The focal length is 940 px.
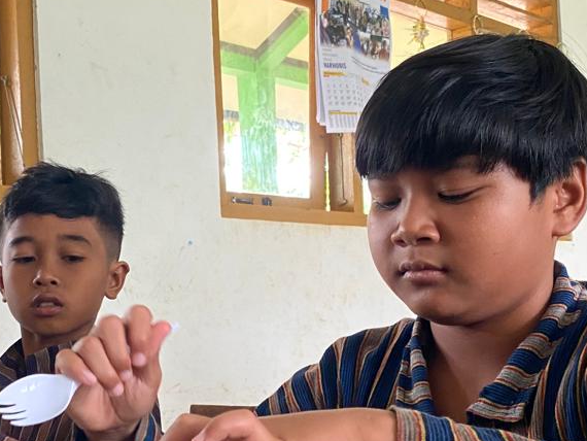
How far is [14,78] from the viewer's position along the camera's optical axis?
85.8 inches

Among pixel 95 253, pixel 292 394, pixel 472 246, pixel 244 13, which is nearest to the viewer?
pixel 472 246

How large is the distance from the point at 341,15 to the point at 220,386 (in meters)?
1.31

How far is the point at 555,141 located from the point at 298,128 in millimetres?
2190

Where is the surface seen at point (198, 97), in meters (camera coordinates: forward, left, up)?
(2.60, 0.26, 0.33)

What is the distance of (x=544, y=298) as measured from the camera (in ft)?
3.03

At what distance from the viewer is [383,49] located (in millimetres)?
3315

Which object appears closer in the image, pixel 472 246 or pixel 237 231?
pixel 472 246

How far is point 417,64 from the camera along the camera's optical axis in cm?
92

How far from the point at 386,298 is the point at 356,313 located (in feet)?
0.56

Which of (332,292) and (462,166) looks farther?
(332,292)

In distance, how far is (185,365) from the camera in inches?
96.9

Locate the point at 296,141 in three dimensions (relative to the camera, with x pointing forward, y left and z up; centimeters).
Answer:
(307, 0, 25)

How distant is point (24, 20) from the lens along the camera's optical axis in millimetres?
2190

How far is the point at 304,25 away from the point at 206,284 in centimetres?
103

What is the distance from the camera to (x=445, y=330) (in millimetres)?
983

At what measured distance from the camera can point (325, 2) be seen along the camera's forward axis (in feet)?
10.2

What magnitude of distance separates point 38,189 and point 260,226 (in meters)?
1.28

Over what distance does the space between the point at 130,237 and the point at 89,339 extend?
5.30ft

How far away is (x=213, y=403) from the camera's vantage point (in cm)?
254

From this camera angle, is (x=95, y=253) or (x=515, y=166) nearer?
(x=515, y=166)

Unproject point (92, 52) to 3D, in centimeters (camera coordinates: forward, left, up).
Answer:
(232, 49, 41)

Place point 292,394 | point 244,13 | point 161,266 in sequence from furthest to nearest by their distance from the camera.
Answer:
point 244,13 > point 161,266 > point 292,394
